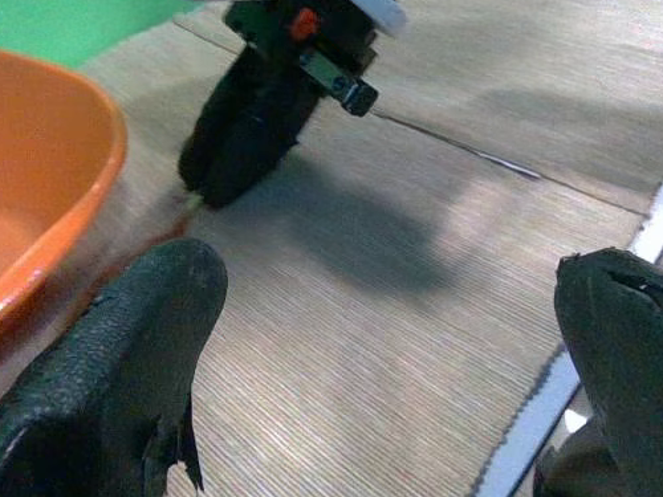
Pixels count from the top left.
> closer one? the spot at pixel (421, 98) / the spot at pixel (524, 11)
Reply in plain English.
It looks like the spot at pixel (421, 98) is nearer.
